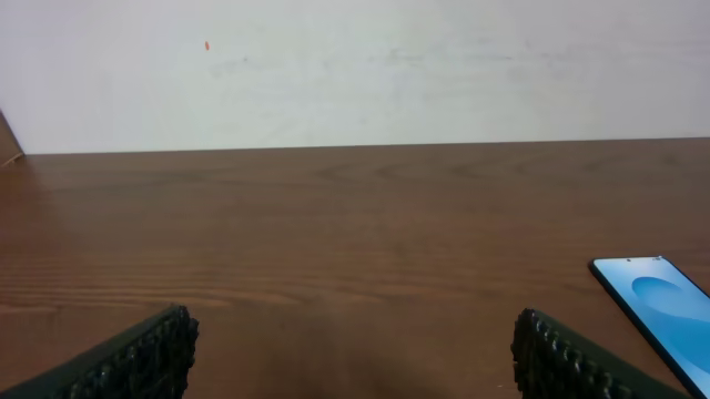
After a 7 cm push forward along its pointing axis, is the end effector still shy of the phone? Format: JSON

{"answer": true}

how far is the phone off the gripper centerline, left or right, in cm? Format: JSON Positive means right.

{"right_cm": 25.9}

